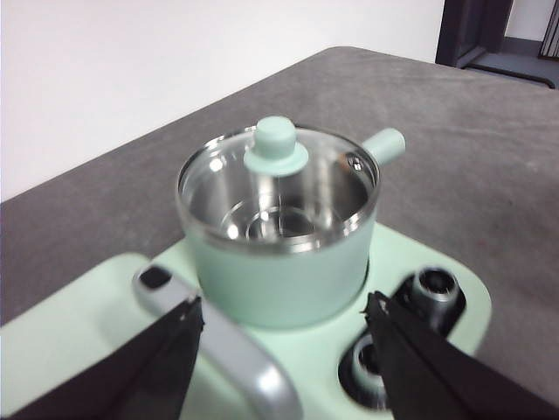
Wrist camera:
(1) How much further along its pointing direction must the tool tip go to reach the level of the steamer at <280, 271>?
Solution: 13.0 cm
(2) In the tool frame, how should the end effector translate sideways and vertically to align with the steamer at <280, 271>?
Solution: left 0.4 cm, down 6.1 cm
